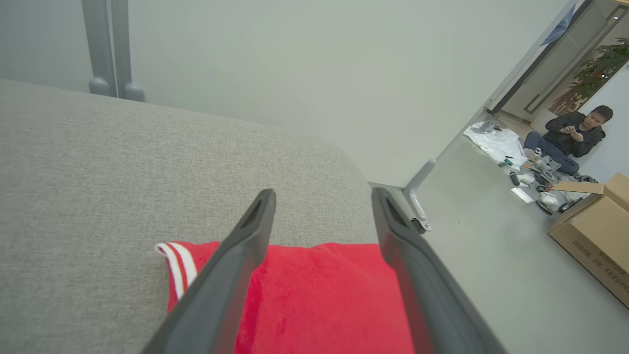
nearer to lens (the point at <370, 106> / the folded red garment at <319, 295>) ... The folded red garment at <319, 295>.
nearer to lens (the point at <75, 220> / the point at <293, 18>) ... The point at <75, 220>.
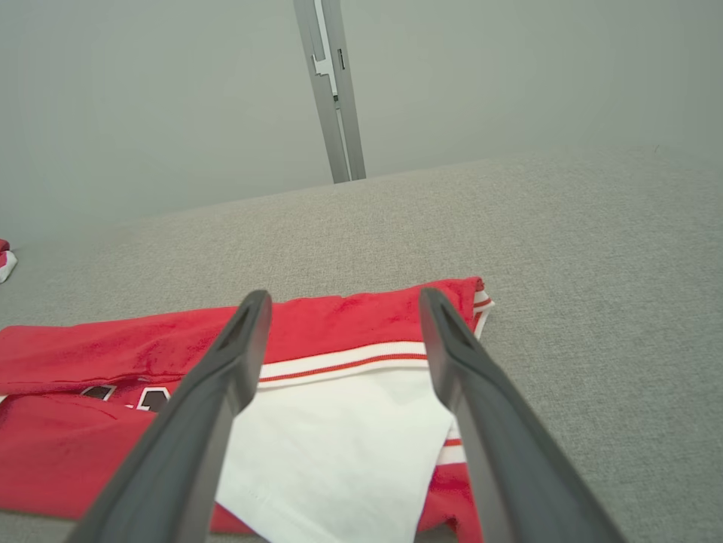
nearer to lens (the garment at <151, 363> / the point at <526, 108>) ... The garment at <151, 363>.
